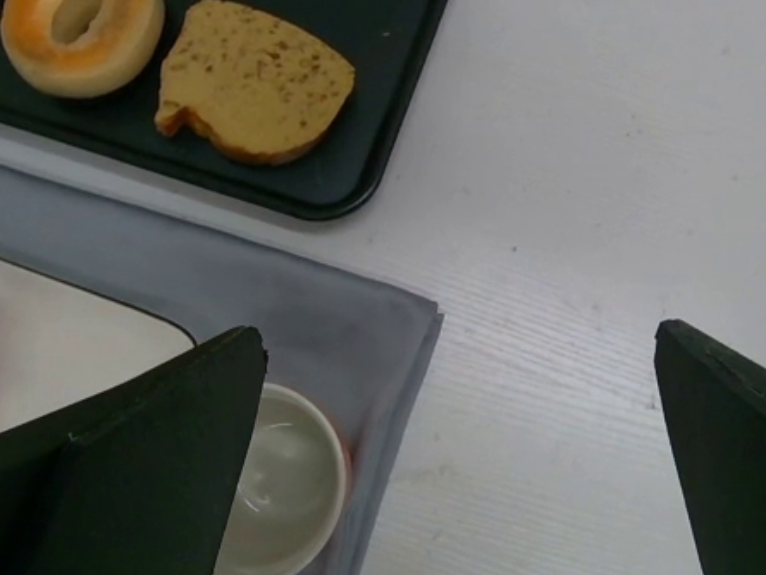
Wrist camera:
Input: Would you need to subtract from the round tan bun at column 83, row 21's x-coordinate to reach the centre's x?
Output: no
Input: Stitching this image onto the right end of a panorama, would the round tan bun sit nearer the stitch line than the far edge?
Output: yes
